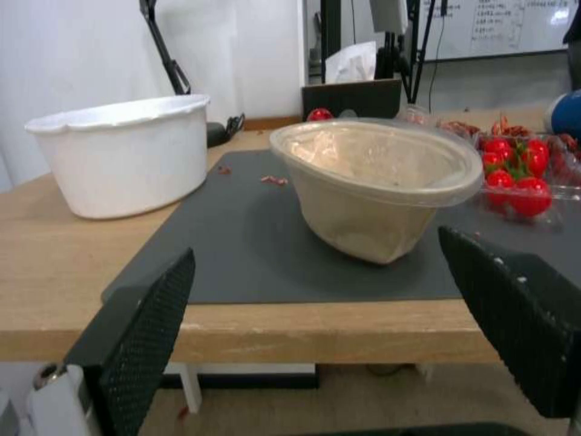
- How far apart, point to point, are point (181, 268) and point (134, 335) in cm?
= 3.1
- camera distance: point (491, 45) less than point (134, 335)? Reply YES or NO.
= NO
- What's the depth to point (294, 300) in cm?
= 22.1
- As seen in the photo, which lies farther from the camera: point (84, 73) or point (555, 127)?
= point (84, 73)
